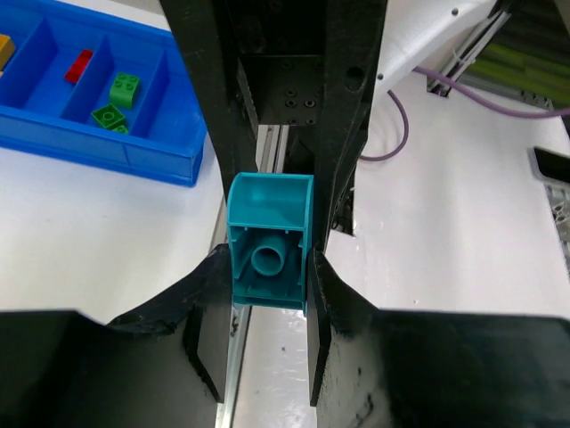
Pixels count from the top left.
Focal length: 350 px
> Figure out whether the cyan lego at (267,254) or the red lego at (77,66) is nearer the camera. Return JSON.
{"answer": "cyan lego"}
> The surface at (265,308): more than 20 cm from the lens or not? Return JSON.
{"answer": true}
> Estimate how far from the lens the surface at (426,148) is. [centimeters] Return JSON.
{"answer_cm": 62.5}
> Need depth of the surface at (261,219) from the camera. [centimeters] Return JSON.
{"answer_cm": 13.1}
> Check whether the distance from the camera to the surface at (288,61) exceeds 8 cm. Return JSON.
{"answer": true}
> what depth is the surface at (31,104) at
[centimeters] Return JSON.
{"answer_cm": 47.4}
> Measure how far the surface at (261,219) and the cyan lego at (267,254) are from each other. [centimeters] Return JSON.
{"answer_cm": 1.6}
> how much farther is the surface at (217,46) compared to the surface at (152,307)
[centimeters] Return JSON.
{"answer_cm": 4.6}
